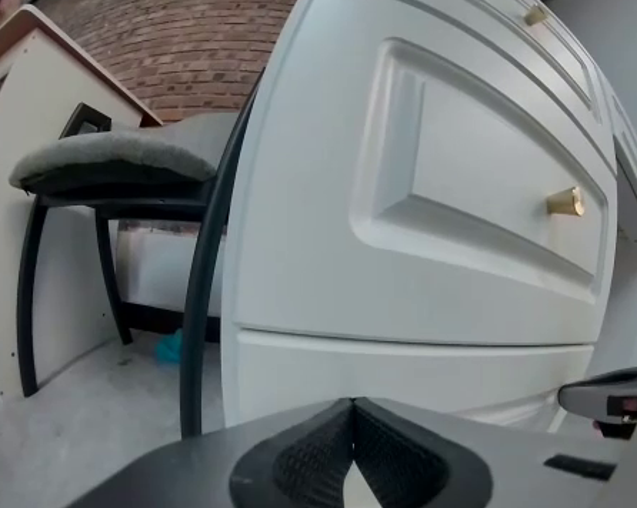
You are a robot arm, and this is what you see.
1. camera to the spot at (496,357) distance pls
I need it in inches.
4.1 inches.
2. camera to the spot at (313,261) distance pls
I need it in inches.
3.6 inches.
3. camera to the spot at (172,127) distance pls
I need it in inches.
23.2 inches.
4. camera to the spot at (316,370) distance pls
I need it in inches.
3.9 inches.
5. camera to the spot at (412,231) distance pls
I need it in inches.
4.0 inches.
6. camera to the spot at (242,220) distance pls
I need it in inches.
3.6 inches.
